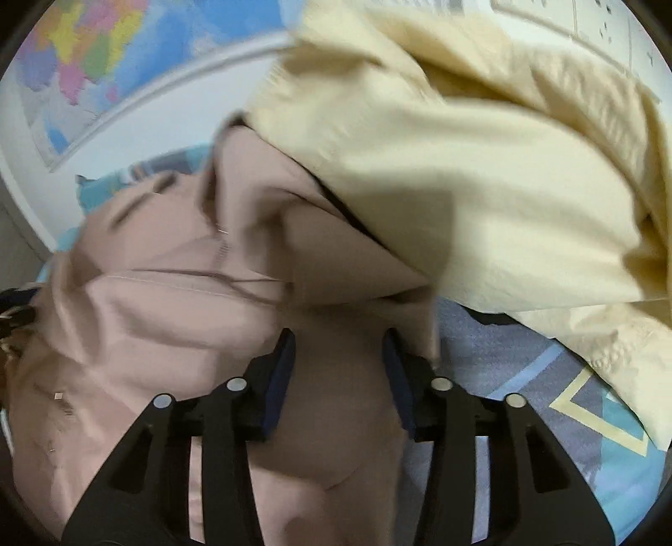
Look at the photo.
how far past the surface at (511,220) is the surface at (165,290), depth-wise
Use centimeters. 5
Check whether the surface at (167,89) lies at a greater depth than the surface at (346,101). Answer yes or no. Yes
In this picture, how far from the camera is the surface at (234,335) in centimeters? 13
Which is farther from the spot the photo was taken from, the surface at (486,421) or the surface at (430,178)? surface at (430,178)
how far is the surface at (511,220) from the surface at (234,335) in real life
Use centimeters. 15
